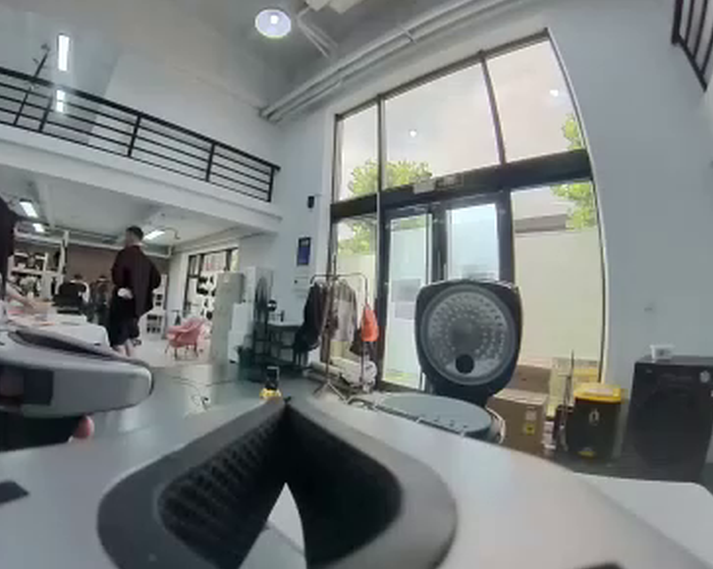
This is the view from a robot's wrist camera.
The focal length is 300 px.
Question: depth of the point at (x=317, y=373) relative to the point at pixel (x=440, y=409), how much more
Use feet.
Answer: 11.5

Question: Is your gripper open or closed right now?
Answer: It looks closed, tips together

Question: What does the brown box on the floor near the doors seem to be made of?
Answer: It seems to be made of cardboard.

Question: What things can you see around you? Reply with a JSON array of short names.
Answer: ["tall window with glass doors", "clothes rack", "standing person", "pink chair", "black railing", "ceiling lamp", "cardboard box", "black bin with yellow lid", "round grey object with a raised dark panel", "trees outside"]

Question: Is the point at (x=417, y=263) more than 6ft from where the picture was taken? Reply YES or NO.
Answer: YES

